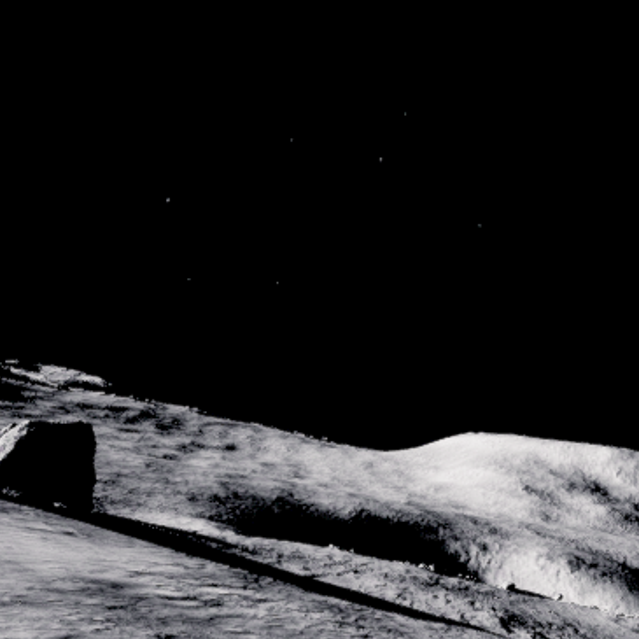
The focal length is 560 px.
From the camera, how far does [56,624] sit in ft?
35.0

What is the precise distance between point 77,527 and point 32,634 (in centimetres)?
2307

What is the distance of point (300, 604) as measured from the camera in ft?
71.0

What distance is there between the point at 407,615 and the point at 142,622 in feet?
74.7

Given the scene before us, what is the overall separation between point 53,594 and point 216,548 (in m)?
26.5

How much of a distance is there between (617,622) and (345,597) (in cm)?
3023

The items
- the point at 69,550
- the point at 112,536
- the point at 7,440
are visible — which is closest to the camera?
the point at 69,550

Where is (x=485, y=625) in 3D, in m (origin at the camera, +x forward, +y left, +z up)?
(33.84, -10.16, -19.02)

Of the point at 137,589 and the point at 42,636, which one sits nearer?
the point at 42,636

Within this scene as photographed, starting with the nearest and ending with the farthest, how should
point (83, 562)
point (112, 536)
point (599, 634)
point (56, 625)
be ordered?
point (56, 625)
point (83, 562)
point (112, 536)
point (599, 634)

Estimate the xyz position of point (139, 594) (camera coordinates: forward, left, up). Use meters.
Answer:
(15.58, 5.14, -7.93)

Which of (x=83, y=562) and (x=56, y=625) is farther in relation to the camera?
(x=83, y=562)

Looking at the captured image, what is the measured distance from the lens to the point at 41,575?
50.0ft

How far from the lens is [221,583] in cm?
2242

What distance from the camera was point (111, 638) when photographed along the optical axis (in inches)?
410

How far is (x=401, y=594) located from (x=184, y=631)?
2899 cm

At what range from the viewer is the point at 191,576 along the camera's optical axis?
22416 mm

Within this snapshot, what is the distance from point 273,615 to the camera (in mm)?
17078

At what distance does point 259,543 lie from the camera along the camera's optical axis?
47.1 m

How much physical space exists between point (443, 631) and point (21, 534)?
819 inches

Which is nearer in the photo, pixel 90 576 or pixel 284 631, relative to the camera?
pixel 284 631

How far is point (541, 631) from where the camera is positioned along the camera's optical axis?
3595 centimetres

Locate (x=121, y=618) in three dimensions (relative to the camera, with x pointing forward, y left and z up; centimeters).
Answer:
(1220, 442, -676)
